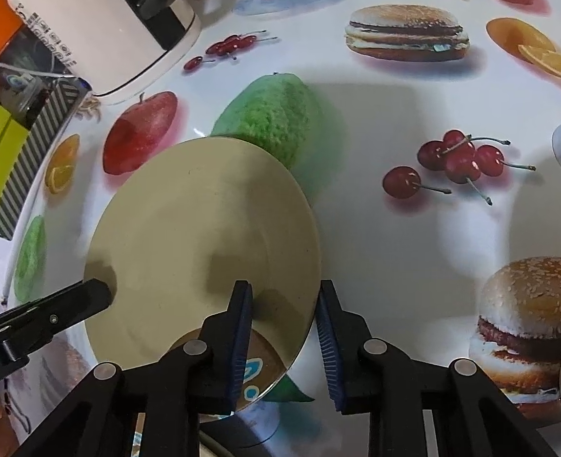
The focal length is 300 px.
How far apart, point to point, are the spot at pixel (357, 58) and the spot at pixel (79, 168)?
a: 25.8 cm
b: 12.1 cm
a: 25.8 cm
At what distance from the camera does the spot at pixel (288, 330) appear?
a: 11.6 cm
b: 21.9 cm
a: 11.6 cm
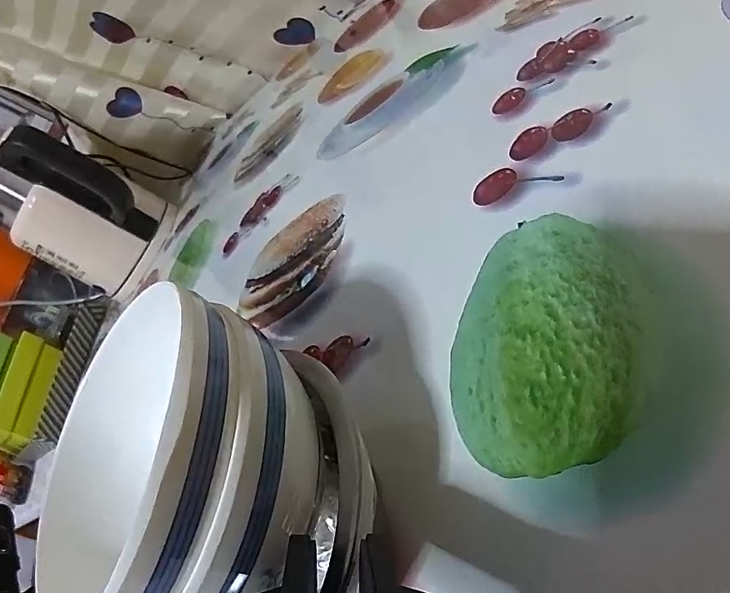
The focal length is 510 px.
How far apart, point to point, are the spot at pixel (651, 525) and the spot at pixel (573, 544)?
2.1 cm
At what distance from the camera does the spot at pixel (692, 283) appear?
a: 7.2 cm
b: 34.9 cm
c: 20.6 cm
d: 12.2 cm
d: 12.2 cm
